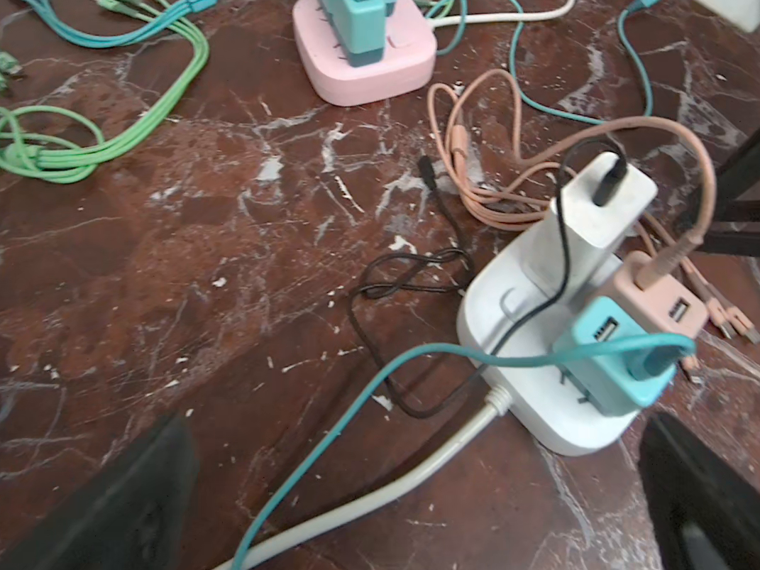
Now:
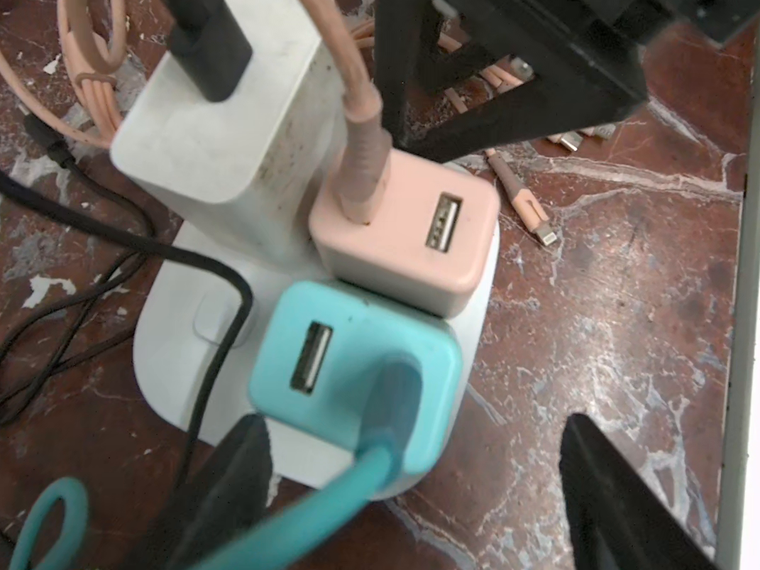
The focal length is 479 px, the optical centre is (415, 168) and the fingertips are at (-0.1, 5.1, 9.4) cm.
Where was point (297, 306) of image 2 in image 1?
[604, 306]
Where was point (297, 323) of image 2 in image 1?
[603, 312]
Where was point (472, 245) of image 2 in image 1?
[691, 328]
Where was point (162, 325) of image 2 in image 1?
[484, 292]
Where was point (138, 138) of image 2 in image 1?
[563, 203]
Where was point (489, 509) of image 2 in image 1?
[610, 511]
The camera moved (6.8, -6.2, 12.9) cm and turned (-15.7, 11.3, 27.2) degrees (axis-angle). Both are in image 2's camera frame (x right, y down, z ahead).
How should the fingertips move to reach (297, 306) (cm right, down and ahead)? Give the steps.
Match in image 1: (604, 306)
Lens distortion: small
With the camera's turn undone = (604, 306) rotated by (15.7, -11.3, -27.2) degrees = (511, 100)
Parallax in x = 511 − 297 = 214 px
Pixels from centre = 511 − 415 = 96 px
Depth = (focal length × move right − pixels from centre × move ahead) / parallax = (479 × 6.8 − 96 × 12.9) / 214 = (3257.2 − 1238.4) / 214 = 2018.8 / 214 = 9.4 cm
Right of the camera ≈ -2.3 cm
Down from the camera ≈ 2.5 cm
From the fingertips = (right, down, depth) − fingertips = (-2.3, 2.5, 9.4) − (-0.1, 5.1, 9.4) = (-2.2, -2.6, 0.0) cm
Between the fingers? no
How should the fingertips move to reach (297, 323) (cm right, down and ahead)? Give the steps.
Match in image 1: (603, 312)
Lens distortion: small
With the camera's turn undone = (603, 312) rotated by (15.7, -11.3, -27.2) degrees = (512, 105)
Parallax in y = 105 − 323 = -218 px
Pixels from centre = 105 − 168 = -63 px
Depth = (focal length × move down − pixels from centre × move ahead) / parallax = (479 × (-6.2) − (-63) × 12.9) / (-218) = (-2969.8 − (-812.7)) / (-218) = -2157.1 / (-218) = 9.9 cm
Right of the camera ≈ -2.5 cm
Down from the camera ≈ 3.0 cm
From the fingertips = (right, down, depth) − fingertips = (-2.5, 3.0, 9.9) − (-0.1, 5.1, 9.4) = (-2.4, -2.1, 0.5) cm
Between the fingers? maybe
